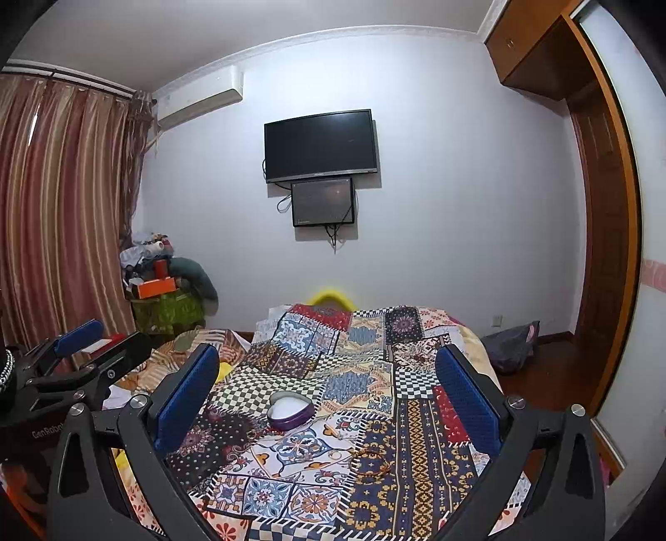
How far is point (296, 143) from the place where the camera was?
1520 mm

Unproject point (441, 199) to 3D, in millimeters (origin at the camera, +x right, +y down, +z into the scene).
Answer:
(754, -487, 1487)

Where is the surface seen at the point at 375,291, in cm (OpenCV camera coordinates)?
(34.1, 10.9, 168.9)

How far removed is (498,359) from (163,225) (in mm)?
2775

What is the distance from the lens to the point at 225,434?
41.4cm

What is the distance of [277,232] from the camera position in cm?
173.5

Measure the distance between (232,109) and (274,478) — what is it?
2.176m

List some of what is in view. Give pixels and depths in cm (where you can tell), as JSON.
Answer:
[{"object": "cluttered green stand", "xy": [166, 308], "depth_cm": 151.3}, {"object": "thin beaded bracelet", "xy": [370, 461]}]

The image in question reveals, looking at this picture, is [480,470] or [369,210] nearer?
[480,470]

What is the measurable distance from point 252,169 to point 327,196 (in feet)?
1.984

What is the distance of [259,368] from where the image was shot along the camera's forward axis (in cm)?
70.5

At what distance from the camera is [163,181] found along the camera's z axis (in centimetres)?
183.9

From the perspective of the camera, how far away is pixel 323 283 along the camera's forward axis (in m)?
1.745

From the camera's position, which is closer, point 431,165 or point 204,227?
point 431,165

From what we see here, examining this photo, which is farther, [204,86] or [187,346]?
[204,86]

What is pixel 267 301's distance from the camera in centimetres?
184.8

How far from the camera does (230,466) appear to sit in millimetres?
299

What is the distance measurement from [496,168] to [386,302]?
1.231 meters
